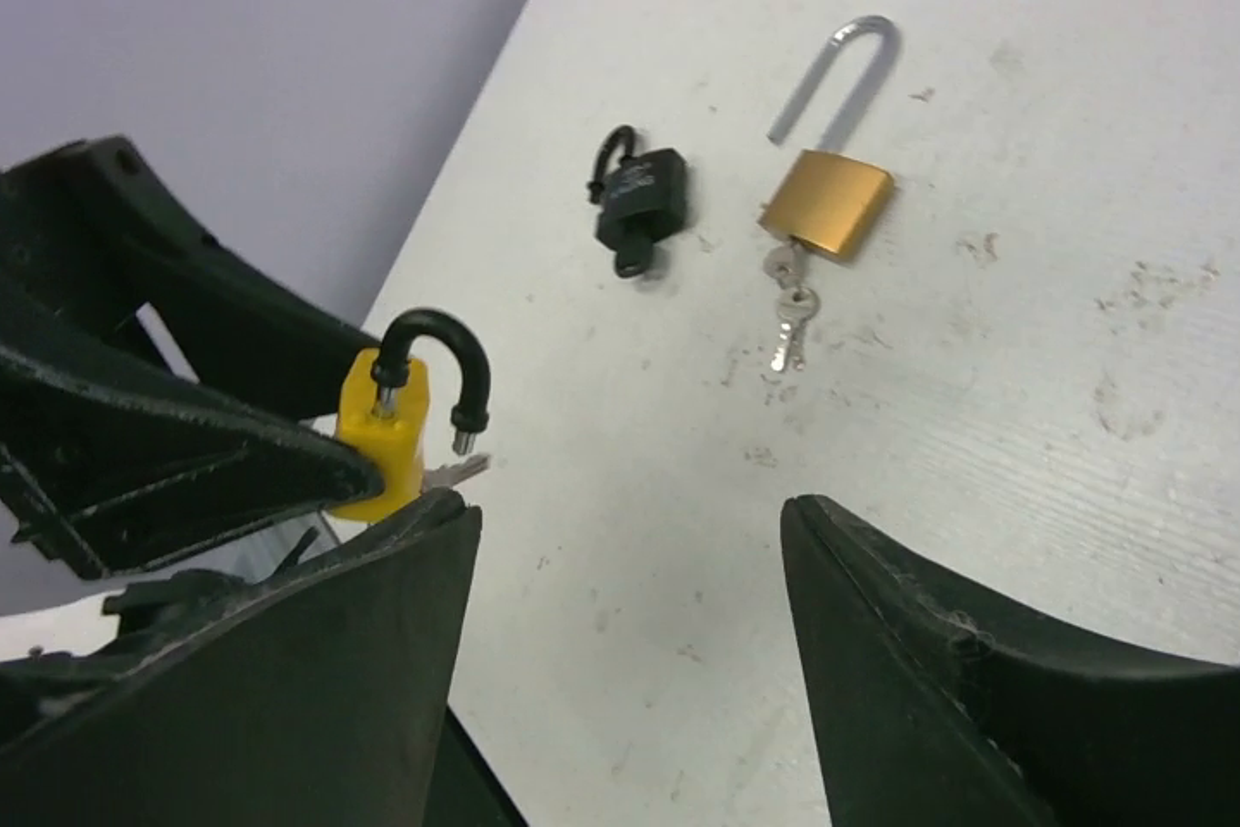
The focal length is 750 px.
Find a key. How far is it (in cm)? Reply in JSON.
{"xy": [794, 300], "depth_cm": 37.4}
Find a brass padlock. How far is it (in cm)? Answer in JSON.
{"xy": [830, 198], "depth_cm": 36.5}
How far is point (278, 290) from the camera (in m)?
0.247
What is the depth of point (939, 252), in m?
0.333
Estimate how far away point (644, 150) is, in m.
0.497
